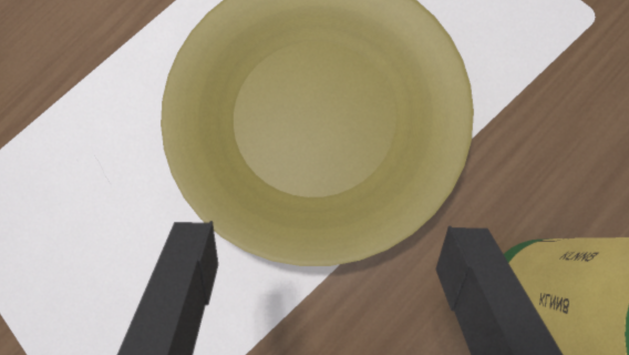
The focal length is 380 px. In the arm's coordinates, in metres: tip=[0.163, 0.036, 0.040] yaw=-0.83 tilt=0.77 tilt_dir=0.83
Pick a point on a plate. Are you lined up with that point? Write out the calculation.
Plate: pixel (317, 117)
Where the gripper would land if it went straight down: (328, 244)
Gap right in the picture ≈ -0.008 m
Gap up in the picture ≈ 0.075 m
Picture right, in the arm's axes = (cos(yaw), sin(yaw)) = (cos(-0.83), sin(-0.83)) = (0.675, -0.738)
Picture up, in the arm's axes = (-sin(yaw), cos(yaw)) = (0.738, 0.675)
Move = gap right · picture right + gap up · picture up = -0.008 · (0.675, -0.738) + 0.075 · (0.738, 0.675) = (0.050, 0.057) m
Target = tip + move = (0.163, 0.036) + (0.050, 0.057) = (0.213, 0.093) m
Length of the move = √(0.050² + 0.057²) = 0.076 m
Lined up (within 0.02 m)? 0.076 ≥ 0.02, so no
